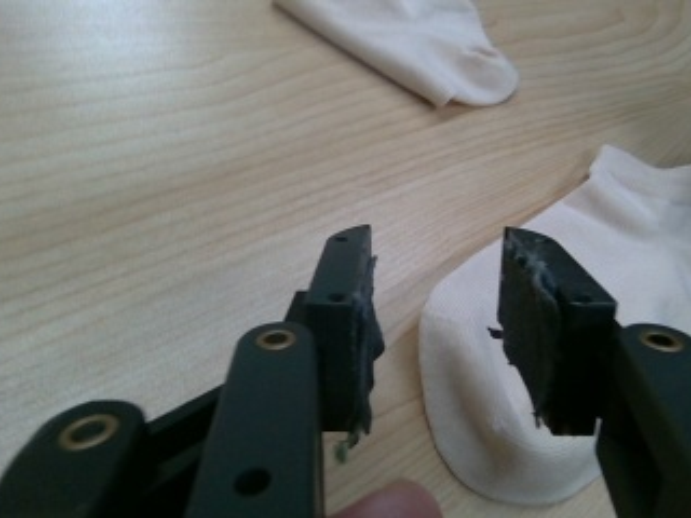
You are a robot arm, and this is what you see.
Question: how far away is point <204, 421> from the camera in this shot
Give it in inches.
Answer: 3

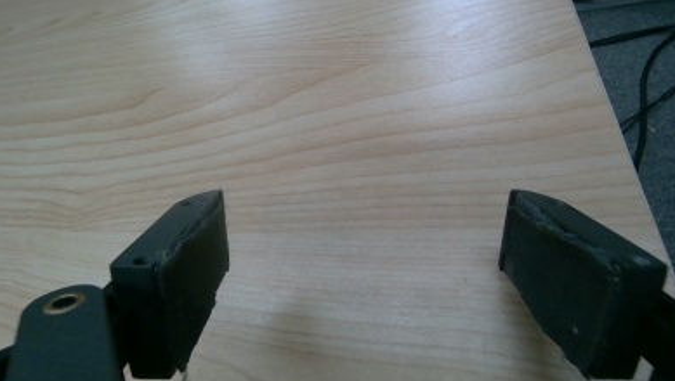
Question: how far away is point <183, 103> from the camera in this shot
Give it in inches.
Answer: 7

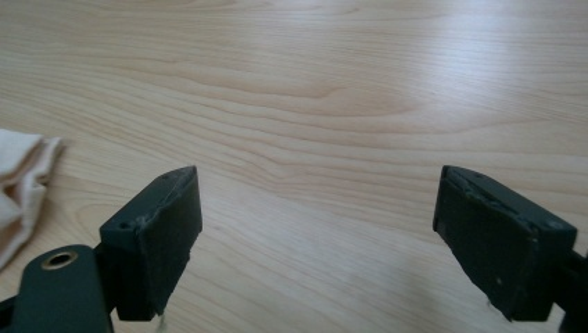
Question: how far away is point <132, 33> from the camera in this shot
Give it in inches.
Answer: 11

